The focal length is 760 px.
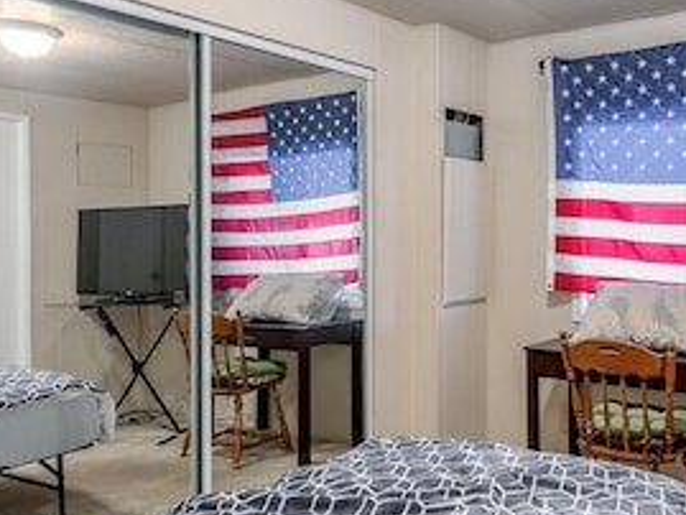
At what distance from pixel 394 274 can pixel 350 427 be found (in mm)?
750

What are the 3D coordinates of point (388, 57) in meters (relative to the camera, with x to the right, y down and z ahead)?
(0.24, -0.97, 3.68)

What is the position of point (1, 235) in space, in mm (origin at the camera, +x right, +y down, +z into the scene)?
(-1017, -69, 2541)

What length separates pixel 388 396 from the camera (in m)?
3.69

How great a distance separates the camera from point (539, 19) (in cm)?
354

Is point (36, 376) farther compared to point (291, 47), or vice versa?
point (291, 47)

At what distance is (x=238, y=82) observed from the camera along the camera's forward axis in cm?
312

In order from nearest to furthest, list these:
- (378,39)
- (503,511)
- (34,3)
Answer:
(503,511), (34,3), (378,39)

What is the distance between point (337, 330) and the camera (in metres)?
3.58

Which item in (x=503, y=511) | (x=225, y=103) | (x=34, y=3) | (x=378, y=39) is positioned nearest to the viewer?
(x=503, y=511)

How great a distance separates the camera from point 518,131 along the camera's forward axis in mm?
3935

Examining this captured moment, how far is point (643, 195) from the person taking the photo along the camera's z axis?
11.2 feet

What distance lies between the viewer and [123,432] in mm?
2914

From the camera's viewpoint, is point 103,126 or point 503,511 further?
point 103,126

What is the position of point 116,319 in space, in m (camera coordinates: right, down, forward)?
(-0.78, 0.22, 2.89)

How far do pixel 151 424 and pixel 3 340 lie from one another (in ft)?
2.12

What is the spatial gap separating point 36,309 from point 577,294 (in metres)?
2.39

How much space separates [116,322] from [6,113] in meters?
0.79

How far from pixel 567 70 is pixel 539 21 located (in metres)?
0.28

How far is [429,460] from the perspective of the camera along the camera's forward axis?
2046mm

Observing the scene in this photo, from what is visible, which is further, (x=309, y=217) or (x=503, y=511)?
(x=309, y=217)

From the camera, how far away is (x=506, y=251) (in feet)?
13.1

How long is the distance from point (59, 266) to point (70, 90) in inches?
23.5
